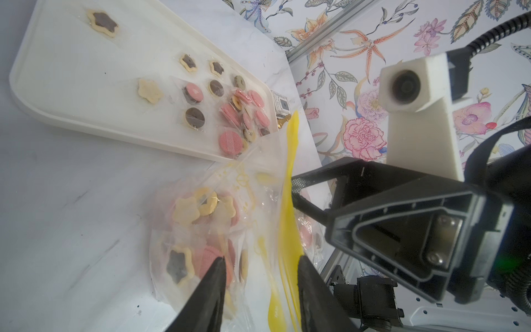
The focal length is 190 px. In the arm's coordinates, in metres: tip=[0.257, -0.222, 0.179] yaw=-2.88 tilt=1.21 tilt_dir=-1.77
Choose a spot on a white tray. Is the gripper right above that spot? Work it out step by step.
White tray: pixel (76, 70)
Spot straight below the gripper: (138, 271)
Offset right in the image ≈ -0.115 m
Offset up in the image ≈ 0.170 m
Image right, in the arm's axes = (cos(yaw), sin(yaw)) = (cos(-2.88), sin(-2.88)) = (-0.966, -0.259)
Image up, in the arm's axes = (-sin(yaw), cos(yaw)) = (0.259, -0.966)
Move = offset right · image right + offset up · image up = -0.115 · (-0.966, -0.259) + 0.170 · (0.259, -0.966) = (0.155, -0.134) m
Goal = tip + move = (0.257, -0.222) + (0.155, -0.134) = (0.412, -0.356) m
Distance to move = √(0.155² + (-0.134)²) = 0.205 m
Lined up (within 0.02 m)? 0.205 ≥ 0.02, so no
